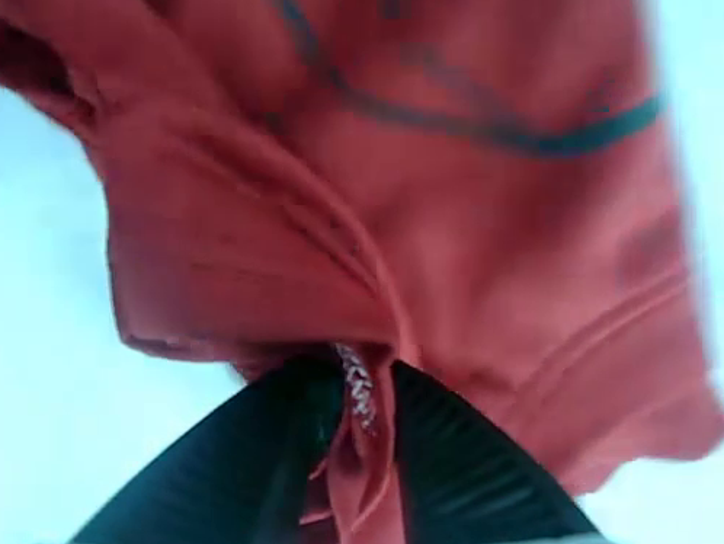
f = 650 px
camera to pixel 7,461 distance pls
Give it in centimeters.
20 centimeters
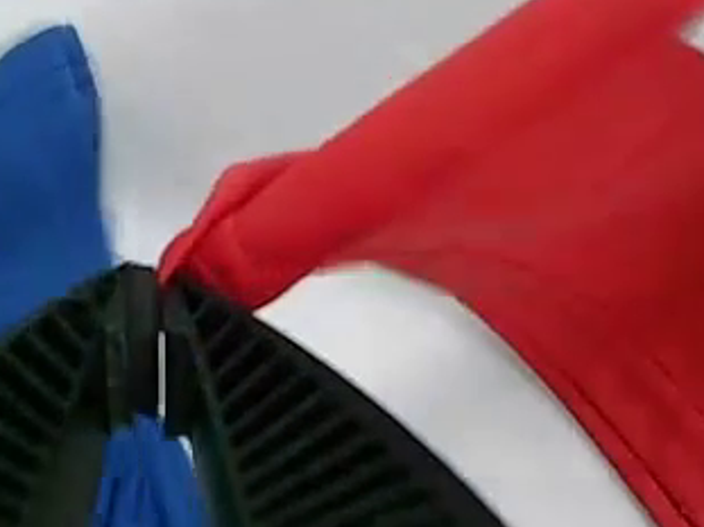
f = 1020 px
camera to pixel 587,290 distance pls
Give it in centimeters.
26 centimeters
